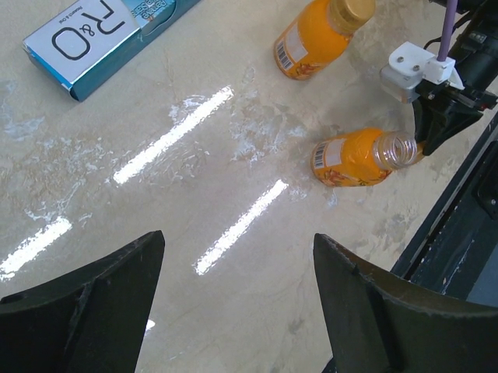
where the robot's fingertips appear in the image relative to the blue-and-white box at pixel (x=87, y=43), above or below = below
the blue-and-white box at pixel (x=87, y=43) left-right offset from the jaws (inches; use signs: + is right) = -5.2
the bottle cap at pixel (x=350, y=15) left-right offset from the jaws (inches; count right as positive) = 3.9
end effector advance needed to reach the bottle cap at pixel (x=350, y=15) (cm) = 22.1
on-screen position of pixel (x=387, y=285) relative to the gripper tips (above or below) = below
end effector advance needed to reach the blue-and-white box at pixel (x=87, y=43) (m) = 0.184
